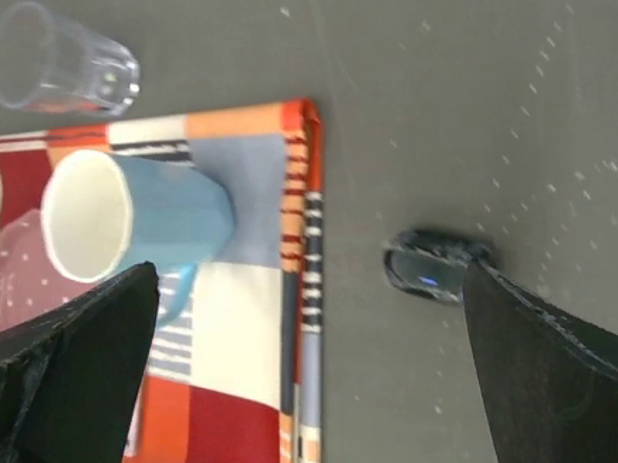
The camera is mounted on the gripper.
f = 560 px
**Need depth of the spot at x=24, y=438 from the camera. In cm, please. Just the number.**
8.4

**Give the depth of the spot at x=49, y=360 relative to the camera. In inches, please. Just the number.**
3.5

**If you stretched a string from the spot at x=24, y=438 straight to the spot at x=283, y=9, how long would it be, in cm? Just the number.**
37.7

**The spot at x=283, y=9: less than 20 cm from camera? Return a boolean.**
False

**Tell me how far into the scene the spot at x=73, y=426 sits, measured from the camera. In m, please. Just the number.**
0.100

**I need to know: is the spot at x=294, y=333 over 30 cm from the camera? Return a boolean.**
True

